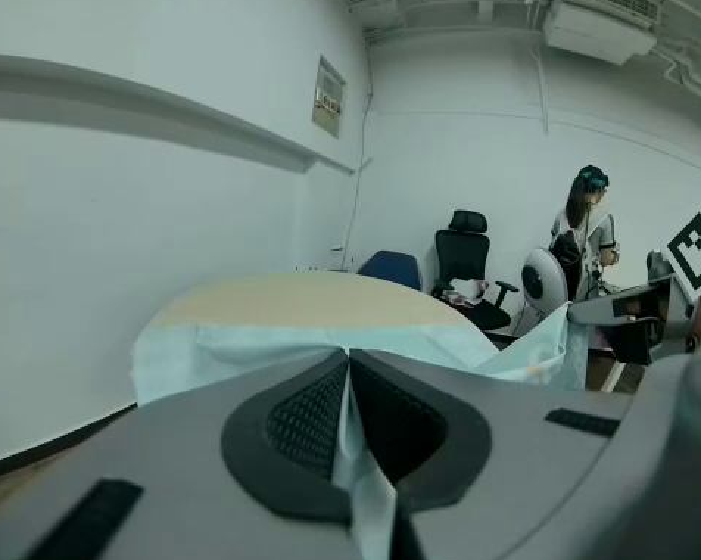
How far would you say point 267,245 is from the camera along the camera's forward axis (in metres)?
1.366

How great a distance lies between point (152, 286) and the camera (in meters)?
0.763

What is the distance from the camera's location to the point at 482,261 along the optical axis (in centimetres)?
172.7

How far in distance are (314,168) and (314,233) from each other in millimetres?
507

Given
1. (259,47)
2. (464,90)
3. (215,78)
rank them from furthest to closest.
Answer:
(464,90), (259,47), (215,78)

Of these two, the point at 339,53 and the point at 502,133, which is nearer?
the point at 339,53

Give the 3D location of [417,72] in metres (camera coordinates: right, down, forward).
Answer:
(0.666, -1.907, 1.509)

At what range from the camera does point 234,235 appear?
1.113m

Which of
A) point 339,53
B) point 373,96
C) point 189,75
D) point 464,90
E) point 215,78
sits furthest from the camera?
point 373,96

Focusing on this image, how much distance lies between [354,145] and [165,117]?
155.7cm

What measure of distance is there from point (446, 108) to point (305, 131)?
1344 mm

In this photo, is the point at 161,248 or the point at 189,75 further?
the point at 161,248

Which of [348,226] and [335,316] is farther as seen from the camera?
[348,226]

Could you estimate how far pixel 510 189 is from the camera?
1.557 m

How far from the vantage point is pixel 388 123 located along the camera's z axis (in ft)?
5.793

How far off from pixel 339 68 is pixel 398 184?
1.117 meters

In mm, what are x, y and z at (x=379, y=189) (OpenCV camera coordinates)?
(278, -847, 1965)

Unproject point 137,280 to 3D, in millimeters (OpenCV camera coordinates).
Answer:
(-866, 35, 697)

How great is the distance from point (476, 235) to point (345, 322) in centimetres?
160.8

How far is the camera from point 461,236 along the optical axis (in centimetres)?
172.6

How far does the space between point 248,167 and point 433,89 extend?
1.804m

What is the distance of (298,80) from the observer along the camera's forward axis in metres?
0.964

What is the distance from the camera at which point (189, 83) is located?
0.503 meters
